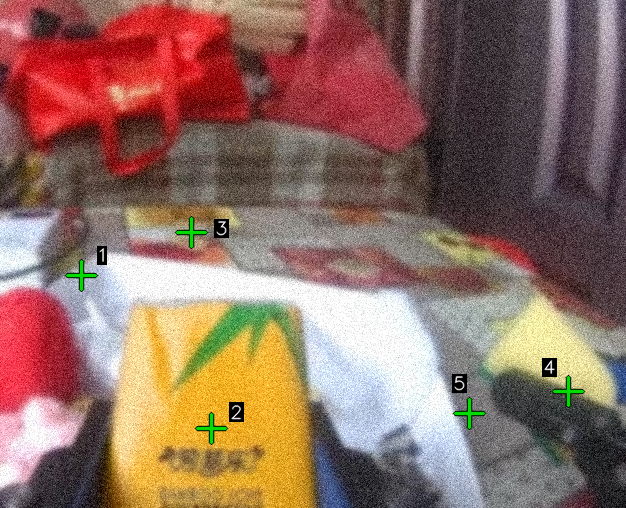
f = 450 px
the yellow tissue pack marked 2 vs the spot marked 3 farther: the spot marked 3
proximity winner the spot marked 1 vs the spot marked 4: the spot marked 4
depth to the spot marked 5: 0.29 m
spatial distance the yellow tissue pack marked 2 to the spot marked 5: 0.25 m
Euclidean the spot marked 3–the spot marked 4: 0.48 m
